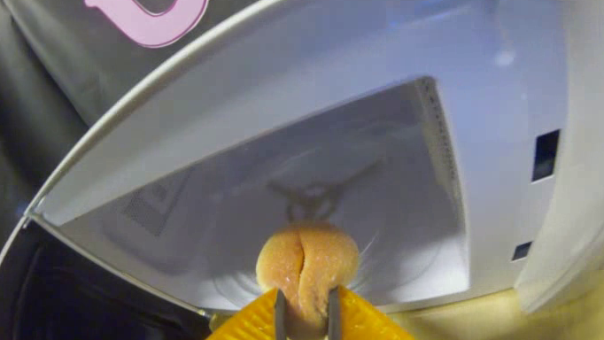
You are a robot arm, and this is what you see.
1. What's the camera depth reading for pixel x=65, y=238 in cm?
About 16.6 centimeters from the camera.
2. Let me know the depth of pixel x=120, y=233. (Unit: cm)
Its depth is about 21.7 centimeters.
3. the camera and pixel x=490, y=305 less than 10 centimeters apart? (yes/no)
No.
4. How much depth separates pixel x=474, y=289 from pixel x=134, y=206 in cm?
9.8 centimeters.
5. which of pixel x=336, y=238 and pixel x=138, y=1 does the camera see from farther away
Pixel x=138, y=1, by depth.
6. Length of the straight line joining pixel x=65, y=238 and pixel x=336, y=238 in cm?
My estimate is 21.4 centimeters.
